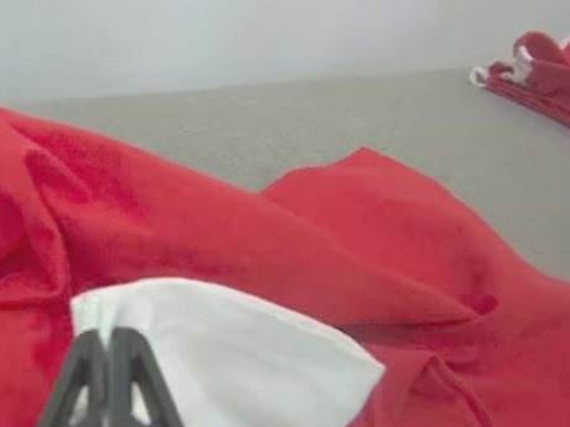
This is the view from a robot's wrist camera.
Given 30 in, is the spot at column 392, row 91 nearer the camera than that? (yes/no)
yes
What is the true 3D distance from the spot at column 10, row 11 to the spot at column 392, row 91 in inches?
13.2 in
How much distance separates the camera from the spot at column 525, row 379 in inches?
10.9 in from the camera.
